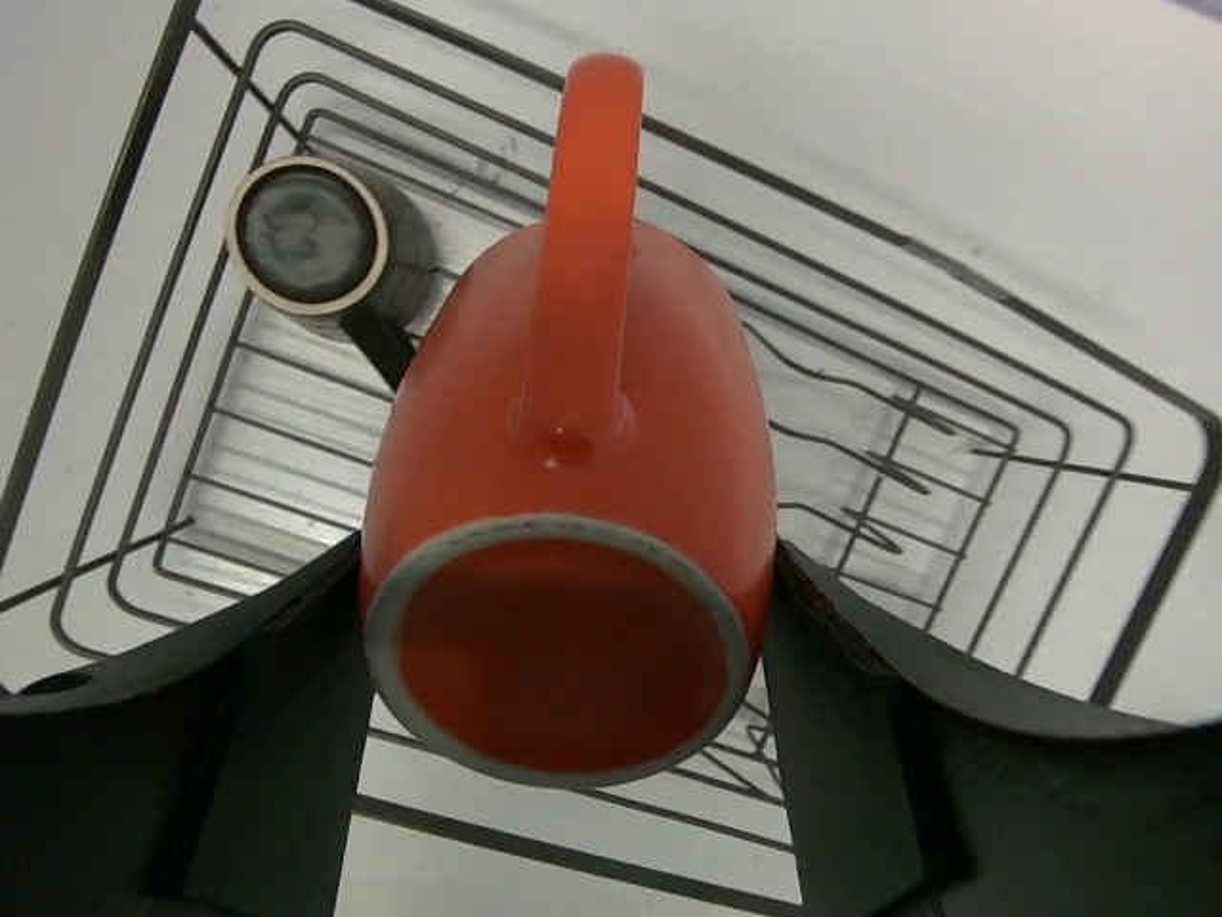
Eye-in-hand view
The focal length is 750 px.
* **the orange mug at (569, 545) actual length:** 12.0 centimeters
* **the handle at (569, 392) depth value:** 10.0 centimeters
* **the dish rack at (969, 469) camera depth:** 40.3 centimeters
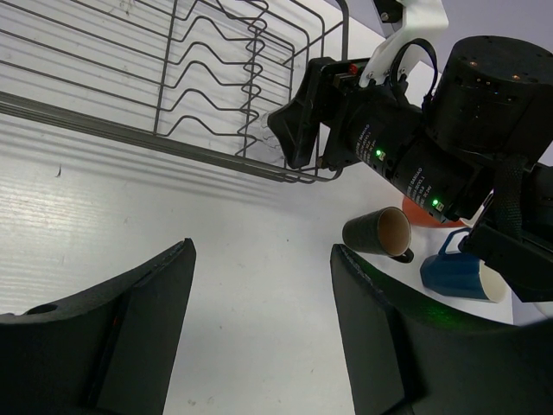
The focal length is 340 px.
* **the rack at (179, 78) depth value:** 41.5 centimeters
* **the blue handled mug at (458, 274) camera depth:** 52.7 centimeters
